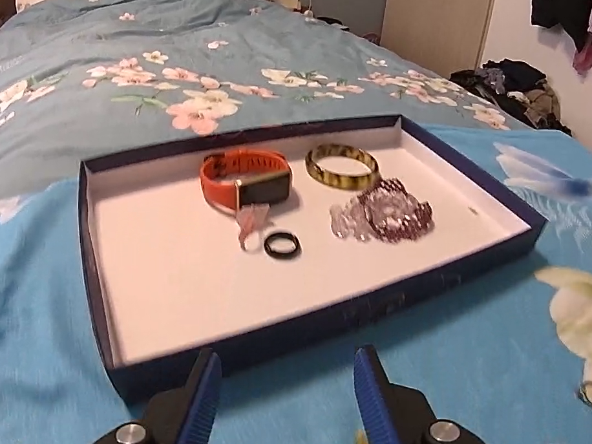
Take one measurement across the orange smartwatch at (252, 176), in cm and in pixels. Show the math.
Physical span: about 6.3 cm
Opposite edges: (202, 189), (290, 168)
Span in pixels = sqrt((290 - 202)^2 + (189 - 168)^2) = 90 px
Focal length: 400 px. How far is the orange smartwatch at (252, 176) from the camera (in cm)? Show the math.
Depth = focal length * physical span / span in pixels = 400 * 6.3 / 90 = 28.0 cm
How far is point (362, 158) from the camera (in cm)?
34.0
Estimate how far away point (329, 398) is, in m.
0.175
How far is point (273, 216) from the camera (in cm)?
27.2
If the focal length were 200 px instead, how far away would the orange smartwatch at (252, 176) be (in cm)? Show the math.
Depth = focal length * physical span / span in pixels = 200 * 6.3 / 90 = 14.0 cm
